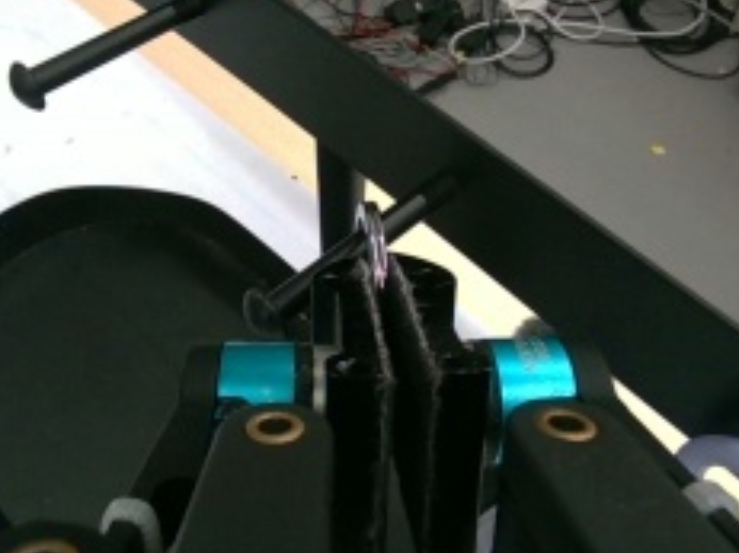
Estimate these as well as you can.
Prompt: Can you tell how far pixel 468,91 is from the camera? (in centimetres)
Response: 132.8 cm

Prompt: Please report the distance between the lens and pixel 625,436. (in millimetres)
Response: 70 mm

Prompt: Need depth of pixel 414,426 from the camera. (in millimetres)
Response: 87 mm

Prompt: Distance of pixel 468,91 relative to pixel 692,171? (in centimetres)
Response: 41.4 cm

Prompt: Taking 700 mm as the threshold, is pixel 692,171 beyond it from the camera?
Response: yes

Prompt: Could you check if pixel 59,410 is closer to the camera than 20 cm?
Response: no

